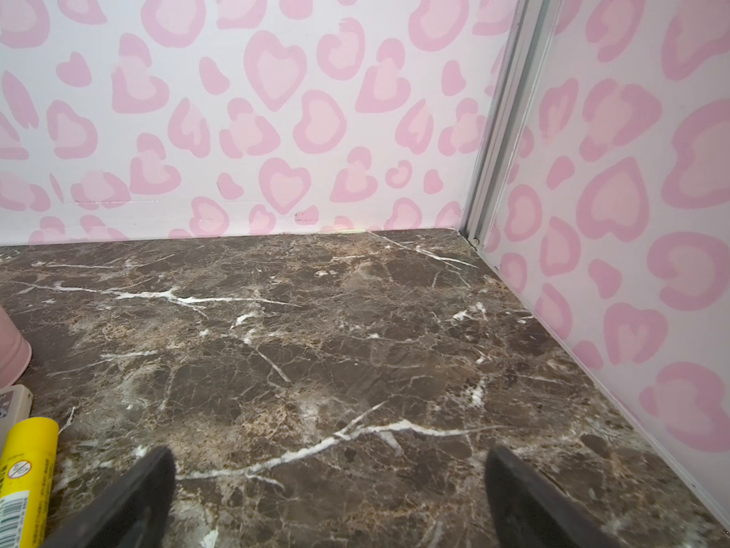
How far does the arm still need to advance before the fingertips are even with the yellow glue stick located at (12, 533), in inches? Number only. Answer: 0.9
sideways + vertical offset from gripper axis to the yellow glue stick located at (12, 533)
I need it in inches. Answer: left: 6.1 / down: 3.2
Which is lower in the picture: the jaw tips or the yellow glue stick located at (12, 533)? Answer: the yellow glue stick located at (12, 533)
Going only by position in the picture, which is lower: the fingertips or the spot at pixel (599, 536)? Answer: the spot at pixel (599, 536)
